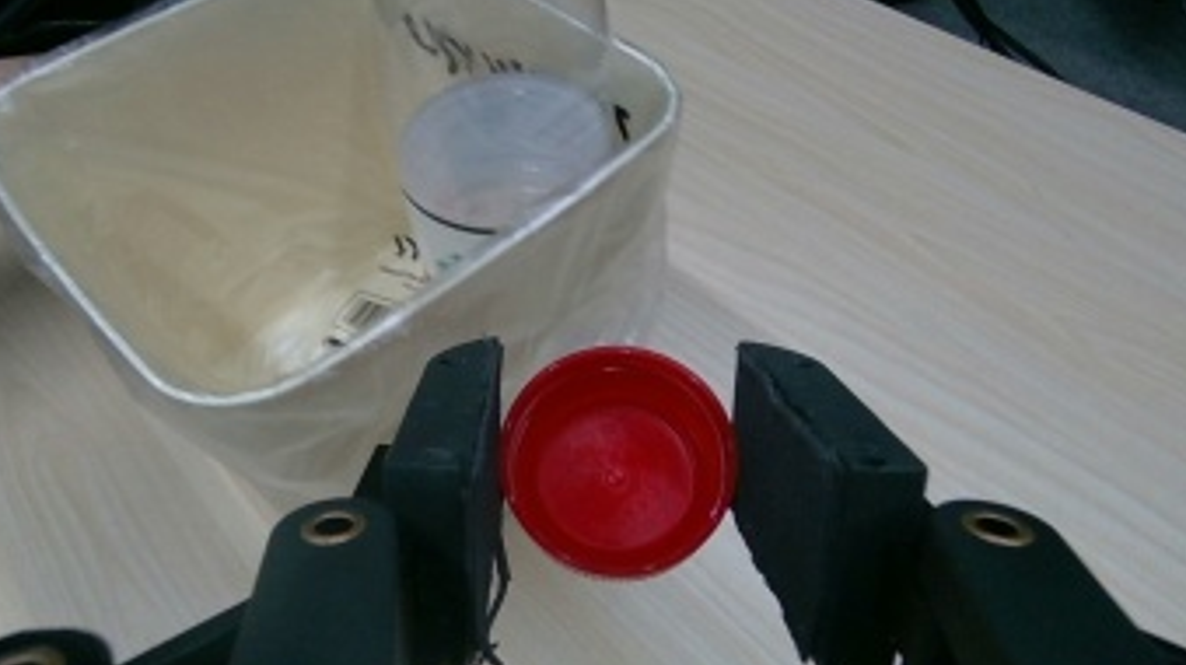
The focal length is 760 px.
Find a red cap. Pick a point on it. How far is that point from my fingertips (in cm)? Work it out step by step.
Where the fingertips would meet: at (611, 393), depth: about 11.2 cm
Red cap: at (617, 460), depth: about 9.7 cm
Forward = object depth - fingertip depth = 9.7 - 11.2 = -1.5 cm
Right of the fingertips: about 0.0 cm
Down from the fingertips: about 0.8 cm
Straight-line distance = sqrt(forward^2 + right^2 + down^2) = sqrt((-1.5)^2 + 0.0^2 + 0.8^2) = 1.7 cm
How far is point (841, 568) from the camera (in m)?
0.075
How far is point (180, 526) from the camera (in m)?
0.291
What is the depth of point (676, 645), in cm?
25.9
